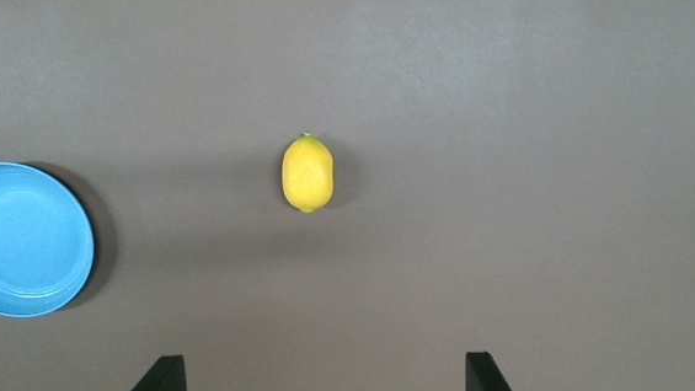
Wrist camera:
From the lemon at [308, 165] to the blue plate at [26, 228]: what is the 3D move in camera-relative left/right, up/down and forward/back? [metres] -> Left 0.366m / down 0.077m / forward 0.063m
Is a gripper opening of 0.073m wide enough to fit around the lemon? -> Yes
